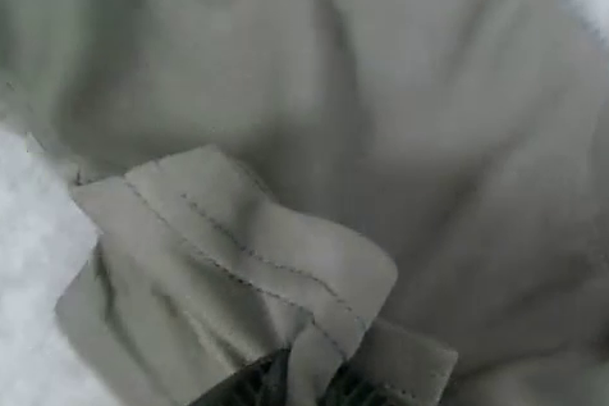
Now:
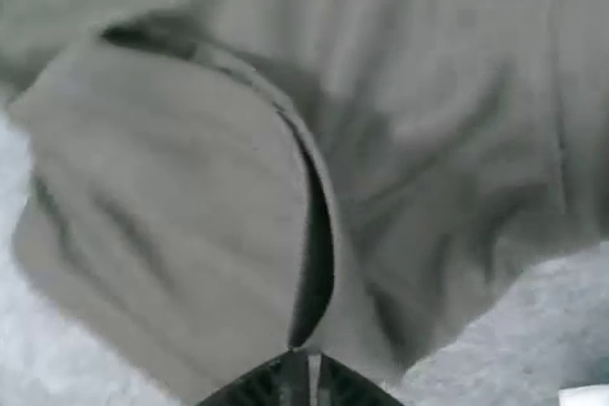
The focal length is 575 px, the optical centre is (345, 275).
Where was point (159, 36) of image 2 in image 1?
[245, 161]
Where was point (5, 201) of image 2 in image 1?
[57, 267]
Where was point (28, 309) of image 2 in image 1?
[47, 364]
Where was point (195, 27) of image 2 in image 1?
[275, 159]
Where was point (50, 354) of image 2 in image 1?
out of view
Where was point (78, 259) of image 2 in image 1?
[117, 324]
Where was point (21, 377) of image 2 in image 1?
out of view
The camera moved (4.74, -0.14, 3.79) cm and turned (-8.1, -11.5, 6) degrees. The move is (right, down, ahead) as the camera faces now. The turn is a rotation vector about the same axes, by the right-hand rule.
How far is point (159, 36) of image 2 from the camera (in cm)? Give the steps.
Same point in image 1: (245, 161)
Lens distortion: small
Corrected for the turn = (245, 161) rotated by (8.1, 11.5, -6) degrees = (344, 82)
Disparity in x = 344 − 159 = 185 px
Pixels from centre = 344 − 345 = -1 px
Depth = (focal length × move right − pixels from centre × move ahead) ÷ disparity = (575 × 4.74 − (-1) × 3.79) ÷ 185 = (2725.5 − (-3.79)) ÷ 185 = 2729.29 ÷ 185 = 14.8 cm
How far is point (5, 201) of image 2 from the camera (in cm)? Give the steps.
Same point in image 1: (57, 267)
Lens distortion: small
Corrected for the turn = (57, 267) rotated by (8.1, 11.5, -6) degrees = (185, 211)
Disparity in x = 185 − 5 = 180 px
Pixels from centre = 185 − 345 = -160 px
Depth = (focal length × move right − pixels from centre × move ahead) ÷ disparity = (575 × 4.74 − (-160) × 3.79) ÷ 180 = (2725.5 − (-606.4)) ÷ 180 = 3331.9 ÷ 180 = 18.5 cm
